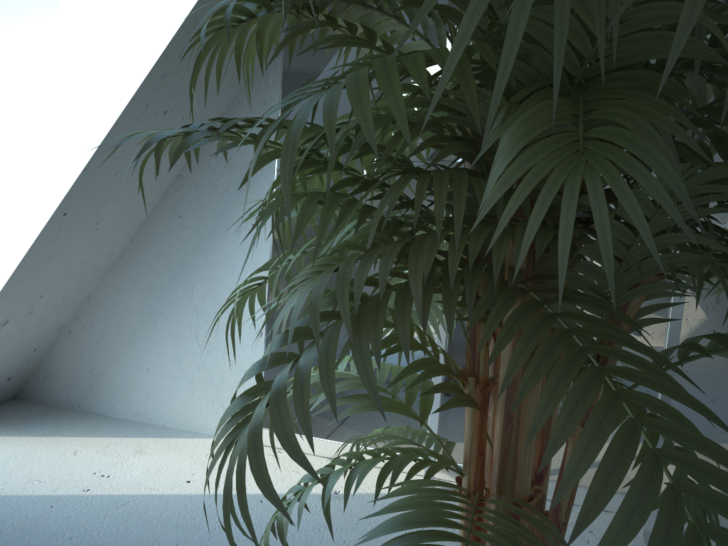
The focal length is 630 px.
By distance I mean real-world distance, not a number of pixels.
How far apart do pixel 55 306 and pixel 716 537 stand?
216 centimetres

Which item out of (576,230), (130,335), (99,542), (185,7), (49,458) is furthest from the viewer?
(130,335)

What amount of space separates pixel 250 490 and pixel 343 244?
54.9 inches

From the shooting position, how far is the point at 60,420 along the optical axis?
2211mm

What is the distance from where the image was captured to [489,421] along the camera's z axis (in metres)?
0.76

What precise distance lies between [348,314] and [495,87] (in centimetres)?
25

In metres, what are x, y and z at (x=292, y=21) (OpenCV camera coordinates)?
(-0.09, -0.30, 0.76)

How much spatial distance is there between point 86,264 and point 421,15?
2038mm

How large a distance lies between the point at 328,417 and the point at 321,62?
1131 millimetres

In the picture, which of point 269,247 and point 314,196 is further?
point 269,247

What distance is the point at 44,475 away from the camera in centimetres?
179

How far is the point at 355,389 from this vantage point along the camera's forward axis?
2.02 m

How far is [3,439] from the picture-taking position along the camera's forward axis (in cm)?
202

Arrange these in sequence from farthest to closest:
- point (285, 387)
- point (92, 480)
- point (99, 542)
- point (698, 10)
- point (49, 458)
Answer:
point (49, 458), point (92, 480), point (99, 542), point (285, 387), point (698, 10)

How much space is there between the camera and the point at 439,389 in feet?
2.24

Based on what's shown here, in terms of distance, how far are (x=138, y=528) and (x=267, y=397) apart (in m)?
1.25

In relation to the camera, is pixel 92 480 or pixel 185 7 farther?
pixel 92 480

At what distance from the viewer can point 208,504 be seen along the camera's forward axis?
5.55ft

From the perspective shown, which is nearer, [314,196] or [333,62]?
[314,196]

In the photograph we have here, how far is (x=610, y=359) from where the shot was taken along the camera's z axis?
64cm

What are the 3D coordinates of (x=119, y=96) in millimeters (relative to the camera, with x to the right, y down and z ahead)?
(-650, -469, 1673)

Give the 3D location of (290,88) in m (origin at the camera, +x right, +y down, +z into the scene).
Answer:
(-0.23, -0.59, 2.00)

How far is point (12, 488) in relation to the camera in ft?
5.56
